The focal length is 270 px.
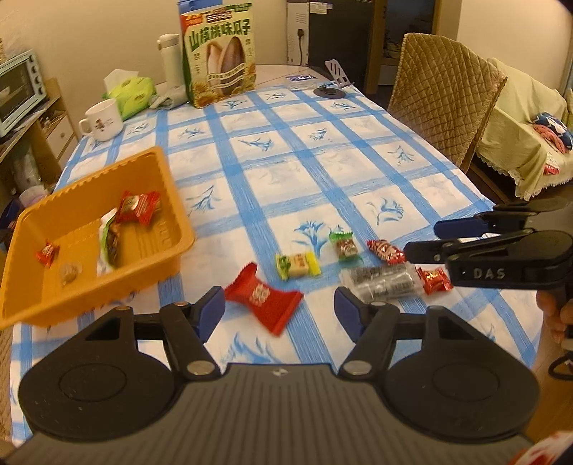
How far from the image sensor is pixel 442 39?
25.02 inches

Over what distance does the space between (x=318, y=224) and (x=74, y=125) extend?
149.6 cm

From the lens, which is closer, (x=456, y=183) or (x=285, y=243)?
(x=285, y=243)

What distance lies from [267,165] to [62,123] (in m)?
1.28

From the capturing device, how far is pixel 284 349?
0.758 ft

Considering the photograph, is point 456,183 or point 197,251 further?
point 456,183

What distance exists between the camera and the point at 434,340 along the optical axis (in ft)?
0.21

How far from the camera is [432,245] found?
189 millimetres

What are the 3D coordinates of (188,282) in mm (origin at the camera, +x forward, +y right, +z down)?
(280, -100, 63)

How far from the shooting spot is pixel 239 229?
0.33 meters

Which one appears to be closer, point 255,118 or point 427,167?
point 427,167

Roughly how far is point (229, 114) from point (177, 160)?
0.19 m

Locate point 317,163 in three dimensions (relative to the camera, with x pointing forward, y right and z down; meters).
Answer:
(0.423, 0.062, -0.102)

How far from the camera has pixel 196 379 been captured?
0.06m

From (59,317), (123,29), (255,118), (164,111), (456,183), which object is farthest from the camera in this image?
(123,29)

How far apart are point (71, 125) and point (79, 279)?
1319mm

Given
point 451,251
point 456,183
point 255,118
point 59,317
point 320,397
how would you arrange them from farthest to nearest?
1. point 255,118
2. point 456,183
3. point 59,317
4. point 451,251
5. point 320,397

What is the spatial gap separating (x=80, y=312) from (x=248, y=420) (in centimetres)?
30.5

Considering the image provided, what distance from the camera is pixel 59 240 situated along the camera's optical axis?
0.32 m

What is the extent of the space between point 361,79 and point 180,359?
4.282 ft

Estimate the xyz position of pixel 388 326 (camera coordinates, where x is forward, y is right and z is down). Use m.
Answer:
(0.079, 0.036, 0.033)

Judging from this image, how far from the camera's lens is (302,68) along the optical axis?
0.82m

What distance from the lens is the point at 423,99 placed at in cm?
81.9
